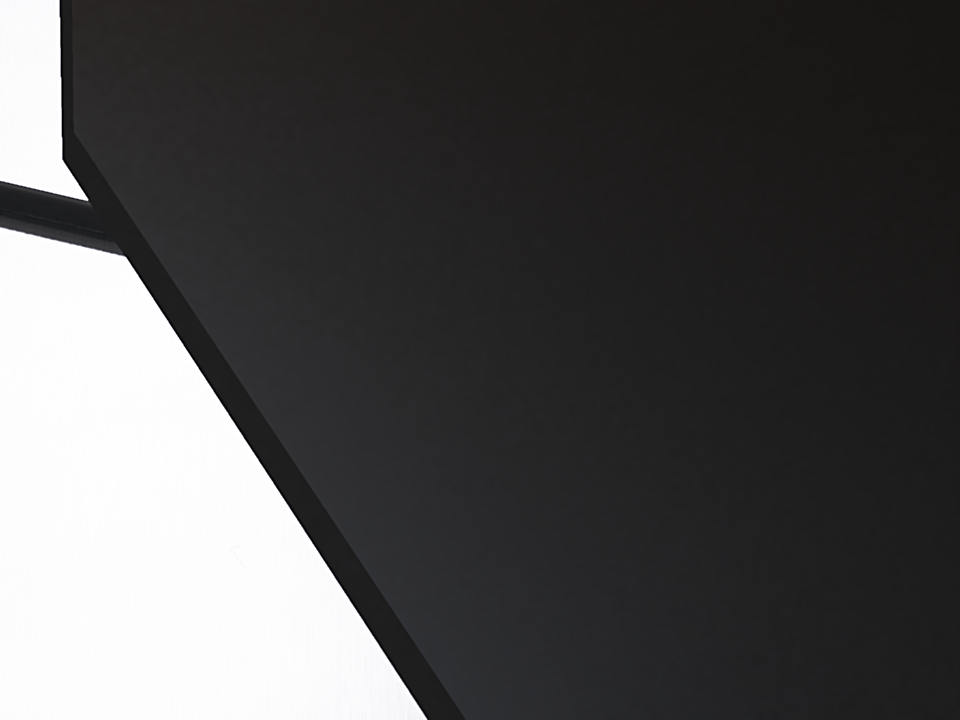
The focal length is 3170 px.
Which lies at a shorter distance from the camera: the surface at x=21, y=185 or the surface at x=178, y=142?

The surface at x=178, y=142.

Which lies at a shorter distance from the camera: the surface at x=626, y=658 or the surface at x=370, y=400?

The surface at x=626, y=658.

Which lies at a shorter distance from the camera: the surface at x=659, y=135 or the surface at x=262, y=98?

The surface at x=659, y=135.

